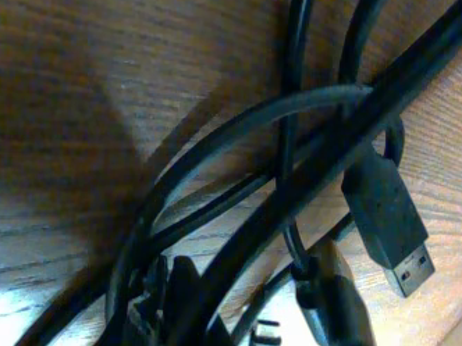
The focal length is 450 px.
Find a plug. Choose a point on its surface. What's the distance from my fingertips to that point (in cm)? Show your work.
Where the fingertips would meet: at (173, 278), depth ≈ 9.5 cm
Plug: at (373, 186), depth ≈ 10.3 cm
Ahead = object depth − fingertip depth = 10.3 − 9.5 = 0.8 cm
Right of the fingertips ≈ 4.6 cm
Down from the fingertips ≈ -1.8 cm
Distance = √(ahead² + right² + down²) = √(0.8² + 4.6² + (-1.8)²) = 5.0 cm
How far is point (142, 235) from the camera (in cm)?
8.2
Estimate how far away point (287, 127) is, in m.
0.09
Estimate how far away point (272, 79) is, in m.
0.09
